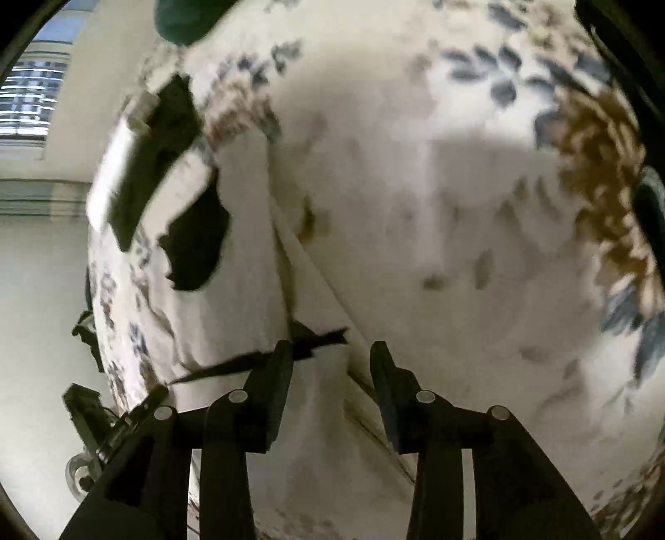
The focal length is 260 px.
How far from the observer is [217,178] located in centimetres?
23.5

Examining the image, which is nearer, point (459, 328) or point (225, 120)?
point (459, 328)

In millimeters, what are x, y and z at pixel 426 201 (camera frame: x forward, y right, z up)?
(144, 57, 48)

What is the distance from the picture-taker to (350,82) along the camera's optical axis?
165mm

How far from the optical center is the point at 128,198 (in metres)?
0.301

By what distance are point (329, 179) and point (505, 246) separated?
0.128 m

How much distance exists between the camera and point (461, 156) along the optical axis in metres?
0.131

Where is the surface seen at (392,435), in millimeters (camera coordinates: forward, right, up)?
(73, 20, -53)

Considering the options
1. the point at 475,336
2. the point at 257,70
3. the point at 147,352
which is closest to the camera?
the point at 475,336

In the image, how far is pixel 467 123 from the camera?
127mm

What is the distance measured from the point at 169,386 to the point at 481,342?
14.58 inches

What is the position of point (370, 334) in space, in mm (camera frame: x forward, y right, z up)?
(161, 24, -35)

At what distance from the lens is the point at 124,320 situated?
0.408 meters

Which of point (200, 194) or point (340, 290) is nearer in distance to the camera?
point (340, 290)

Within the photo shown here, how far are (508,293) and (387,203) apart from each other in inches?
3.72

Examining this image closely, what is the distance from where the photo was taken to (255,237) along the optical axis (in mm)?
207

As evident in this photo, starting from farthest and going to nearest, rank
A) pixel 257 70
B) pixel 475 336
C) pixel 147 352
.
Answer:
1. pixel 147 352
2. pixel 257 70
3. pixel 475 336

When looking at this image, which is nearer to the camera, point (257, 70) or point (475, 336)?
point (475, 336)

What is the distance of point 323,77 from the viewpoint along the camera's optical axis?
17.6 cm

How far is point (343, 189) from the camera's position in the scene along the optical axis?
0.561 feet

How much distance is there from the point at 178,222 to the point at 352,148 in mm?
231

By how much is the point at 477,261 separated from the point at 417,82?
0.137 meters

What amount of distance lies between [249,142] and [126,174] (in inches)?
9.56
